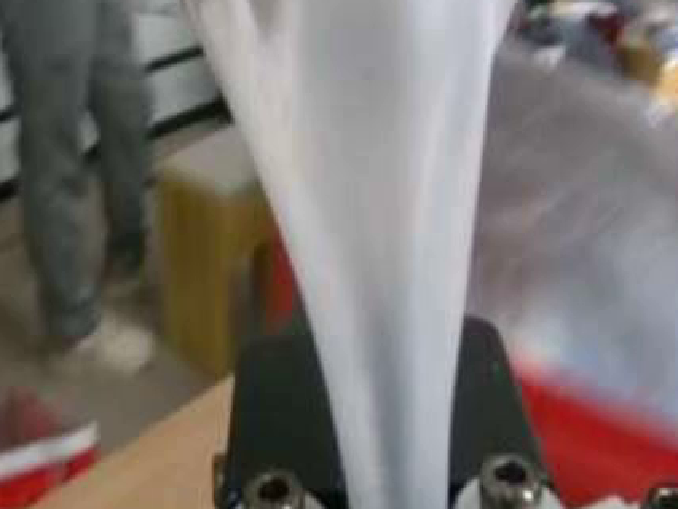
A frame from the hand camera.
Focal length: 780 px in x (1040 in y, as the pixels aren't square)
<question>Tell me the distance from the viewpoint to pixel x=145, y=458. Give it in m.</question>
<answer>Roughly 0.605 m.</answer>
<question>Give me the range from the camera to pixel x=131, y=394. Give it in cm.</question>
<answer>Roughly 187.0 cm.</answer>
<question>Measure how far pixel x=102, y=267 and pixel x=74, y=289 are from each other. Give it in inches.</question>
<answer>Roughly 12.1 in.</answer>
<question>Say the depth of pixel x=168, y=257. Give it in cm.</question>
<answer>Roughly 196.7 cm.</answer>
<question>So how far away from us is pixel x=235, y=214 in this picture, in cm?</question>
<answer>Roughly 181.0 cm.</answer>
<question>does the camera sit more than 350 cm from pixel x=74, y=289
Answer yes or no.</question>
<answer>No.</answer>
